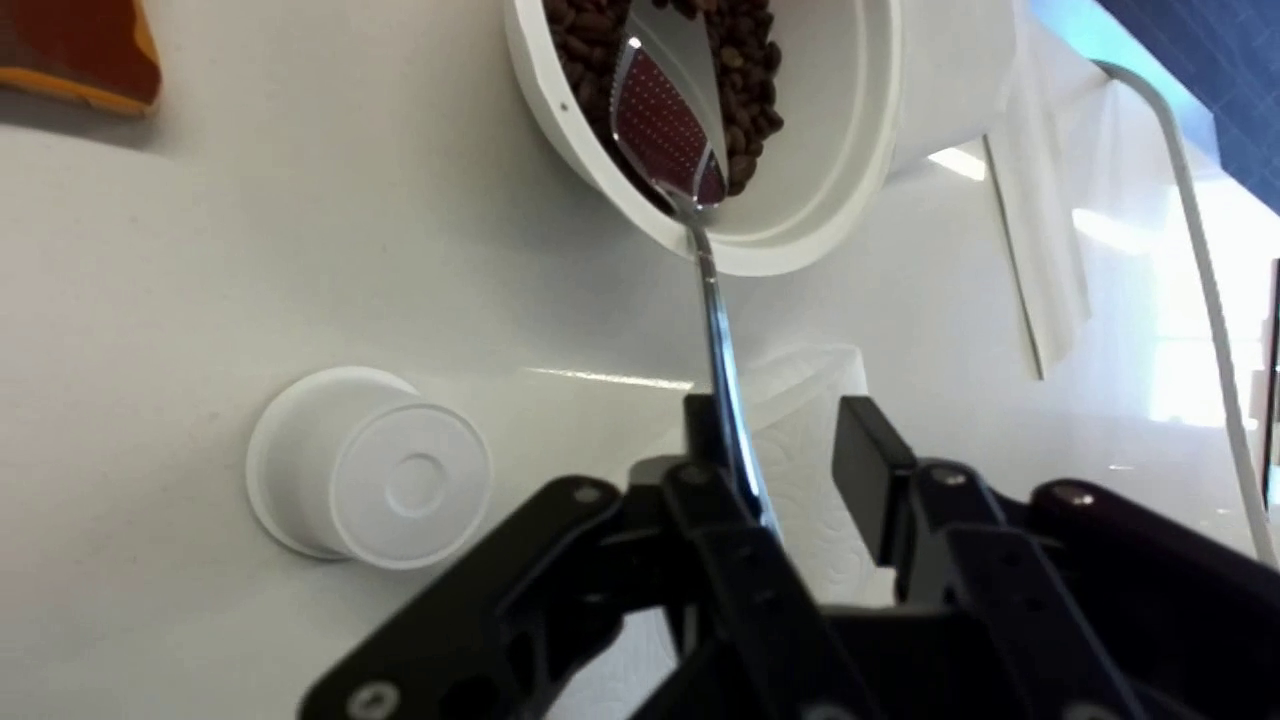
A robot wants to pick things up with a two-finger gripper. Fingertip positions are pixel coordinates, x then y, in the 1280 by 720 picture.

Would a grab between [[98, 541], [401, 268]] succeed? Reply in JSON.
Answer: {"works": false, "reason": "slips"}

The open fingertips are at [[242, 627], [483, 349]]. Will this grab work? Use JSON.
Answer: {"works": true}

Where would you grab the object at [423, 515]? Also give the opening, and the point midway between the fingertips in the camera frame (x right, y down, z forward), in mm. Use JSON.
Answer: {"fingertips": [[283, 579], [423, 357]], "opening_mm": 62, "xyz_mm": [-71, 25, 182]}

